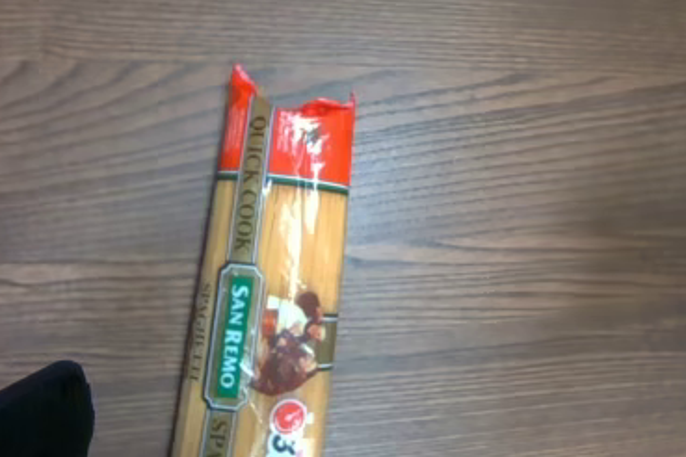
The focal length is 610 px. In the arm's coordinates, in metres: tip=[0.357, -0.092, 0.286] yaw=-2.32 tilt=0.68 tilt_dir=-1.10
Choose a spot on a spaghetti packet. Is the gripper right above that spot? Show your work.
Spaghetti packet: pixel (250, 426)
Where the gripper would land: (272, 321)
Gap right in the image ≈ -0.009 m
Gap up in the image ≈ -0.055 m
Image right, in the arm's axes = (cos(yaw), sin(yaw)) = (cos(-2.32), sin(-2.32)) = (-0.681, -0.732)
Image up, in the arm's axes = (-sin(yaw), cos(yaw)) = (0.732, -0.681)
Move = gap right * image right + gap up * image up = -0.009 * (-0.681, -0.732) + (-0.055) * (0.732, -0.681) = (-0.034, 0.044) m
Target = tip + move = (0.357, -0.092) + (-0.034, 0.044) = (0.323, -0.048) m
Length of the move = sqrt((-0.034)^2 + 0.044^2) = 0.056 m
Lined up (within 0.02 m)? 0.056 >= 0.02, so no
